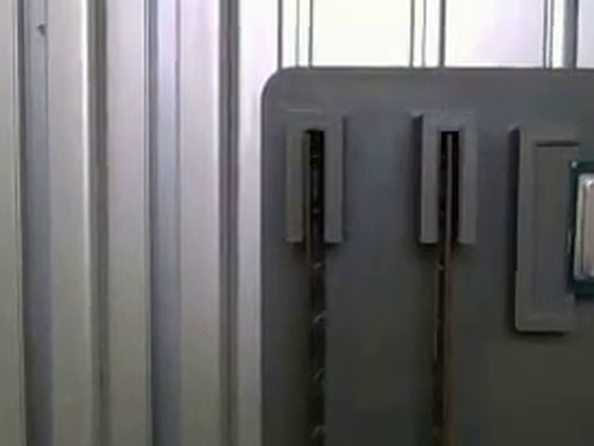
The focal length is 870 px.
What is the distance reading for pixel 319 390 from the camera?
254 mm

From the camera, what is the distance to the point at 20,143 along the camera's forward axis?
26.3 centimetres

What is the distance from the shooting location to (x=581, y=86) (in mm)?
247

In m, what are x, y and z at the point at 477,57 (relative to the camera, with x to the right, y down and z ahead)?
(0.053, -0.048, 0.254)

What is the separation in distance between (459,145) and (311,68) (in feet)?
0.171

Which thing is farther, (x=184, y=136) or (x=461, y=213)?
(x=184, y=136)

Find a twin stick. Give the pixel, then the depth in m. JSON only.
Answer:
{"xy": [315, 366], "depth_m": 0.253}

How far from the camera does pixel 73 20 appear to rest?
0.260 metres

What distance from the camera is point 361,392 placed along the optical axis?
25.4cm

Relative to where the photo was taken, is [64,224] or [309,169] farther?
[64,224]

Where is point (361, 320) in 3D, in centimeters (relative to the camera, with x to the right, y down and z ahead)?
(1.9, 2.9, 25.3)

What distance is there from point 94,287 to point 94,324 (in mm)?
11

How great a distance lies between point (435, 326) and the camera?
24.9 cm

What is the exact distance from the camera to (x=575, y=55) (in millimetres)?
253

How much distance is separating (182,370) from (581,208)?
0.127 meters

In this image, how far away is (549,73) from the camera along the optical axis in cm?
24.7

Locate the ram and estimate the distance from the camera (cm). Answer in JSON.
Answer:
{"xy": [444, 346], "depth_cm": 24.4}

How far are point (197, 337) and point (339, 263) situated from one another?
0.163ft
